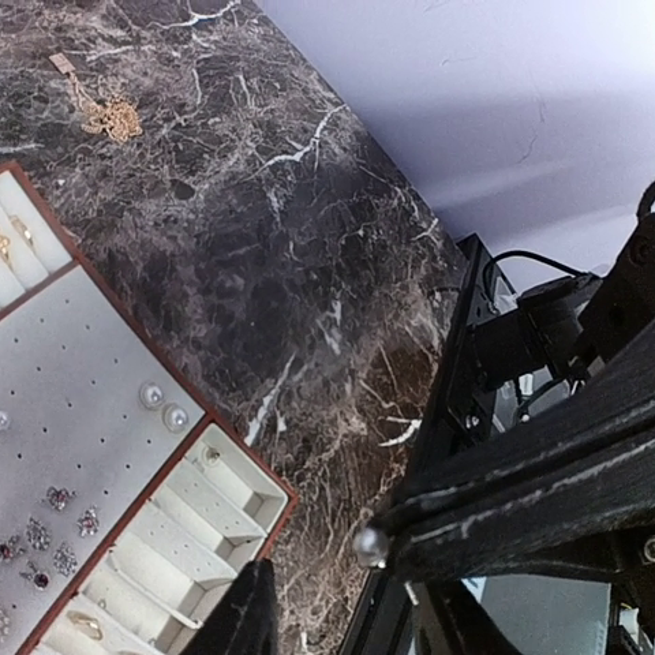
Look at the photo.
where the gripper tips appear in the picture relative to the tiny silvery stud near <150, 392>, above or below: Below.
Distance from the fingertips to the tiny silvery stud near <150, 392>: 0.124 metres.
